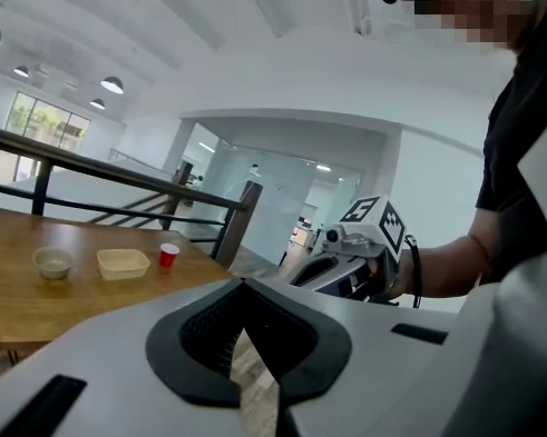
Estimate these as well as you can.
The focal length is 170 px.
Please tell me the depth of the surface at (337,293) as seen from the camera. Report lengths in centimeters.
I'd estimate 18.7 centimeters.
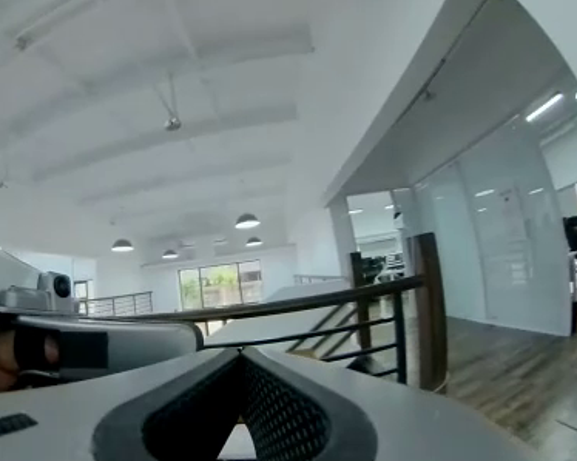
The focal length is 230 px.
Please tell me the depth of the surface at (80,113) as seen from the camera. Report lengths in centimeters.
I'd estimate 244.0 centimeters.
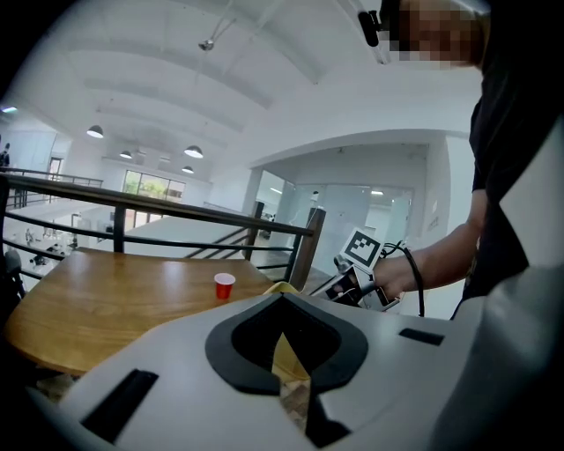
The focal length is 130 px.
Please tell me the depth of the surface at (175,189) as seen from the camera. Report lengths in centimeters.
I'd estimate 553.3 centimeters.
